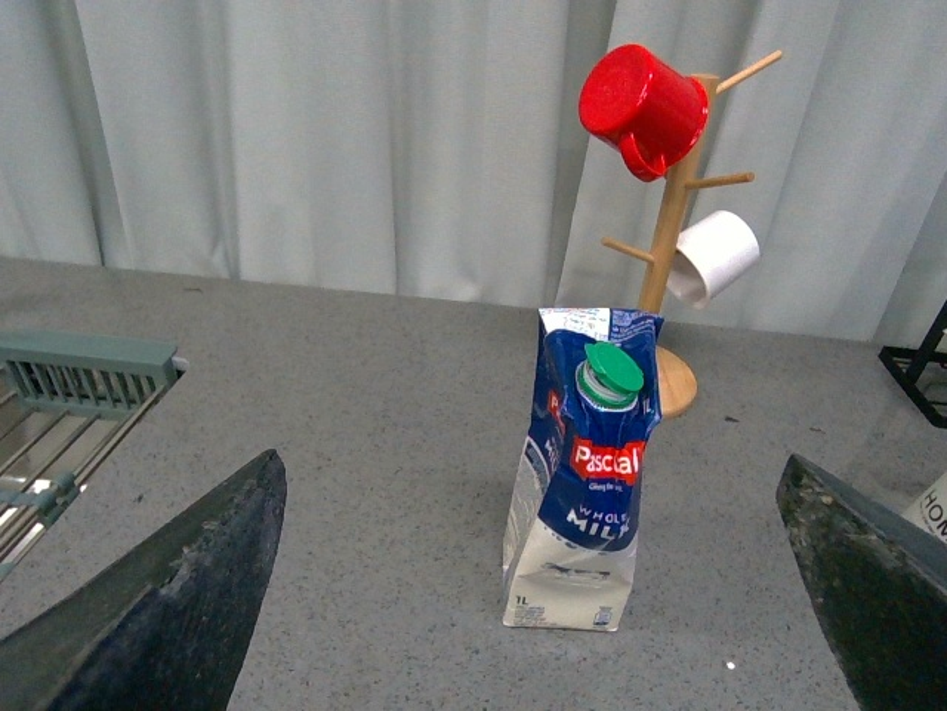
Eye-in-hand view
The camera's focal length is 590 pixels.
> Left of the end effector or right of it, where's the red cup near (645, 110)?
right
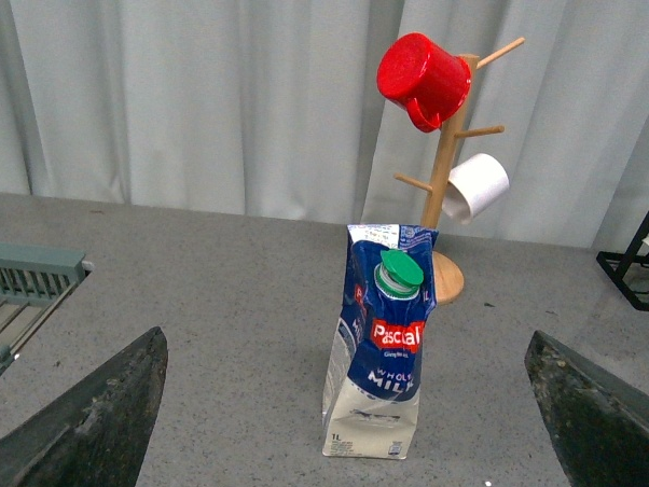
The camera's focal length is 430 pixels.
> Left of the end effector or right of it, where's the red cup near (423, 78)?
right
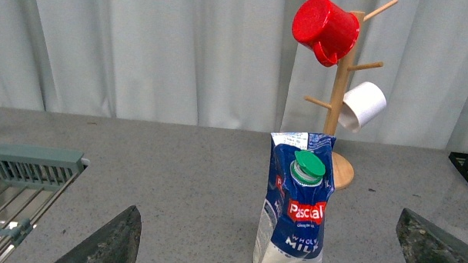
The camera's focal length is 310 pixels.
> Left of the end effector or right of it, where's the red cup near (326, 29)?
right
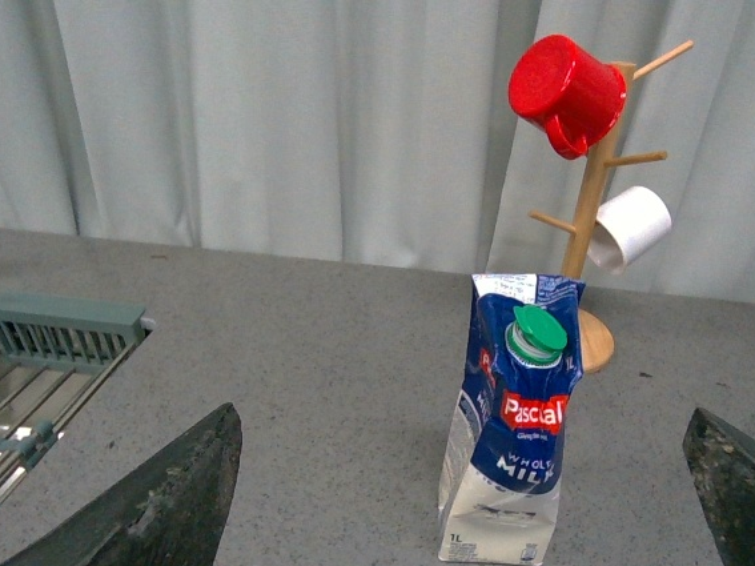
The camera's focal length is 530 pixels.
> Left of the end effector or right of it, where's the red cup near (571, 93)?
right
